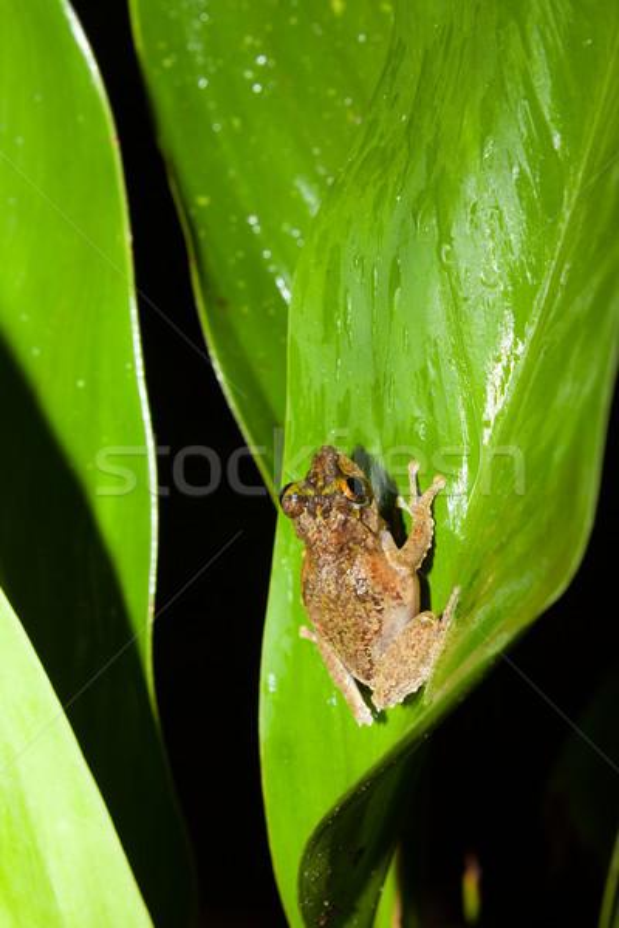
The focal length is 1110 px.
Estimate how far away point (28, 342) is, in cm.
14.0
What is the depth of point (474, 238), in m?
0.111
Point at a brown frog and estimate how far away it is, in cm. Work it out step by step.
Position in the image: (364, 582)
Opposite edges: (330, 446), (395, 702)
Apparent span = sqrt((395 - 330)^2 + (702 - 446)^2) = 264 px
Actual span ≈ 3.2 cm
Depth = focal length * actual span / apparent span = 1110 * 3.2 / 264 = 13.5 cm
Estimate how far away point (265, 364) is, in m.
0.146
